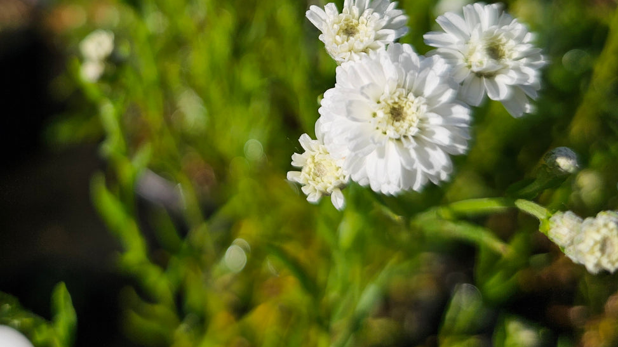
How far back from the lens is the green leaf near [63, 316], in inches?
Looks like 4.9 in.

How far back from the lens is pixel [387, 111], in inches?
Looks like 4.0 in.

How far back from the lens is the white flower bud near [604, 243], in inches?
Looks like 4.1 in.

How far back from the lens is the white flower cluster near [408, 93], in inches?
Looks like 4.0 in.

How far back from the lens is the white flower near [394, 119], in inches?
Looks like 4.0 in.

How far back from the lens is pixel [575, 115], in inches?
Looks like 7.2 in.

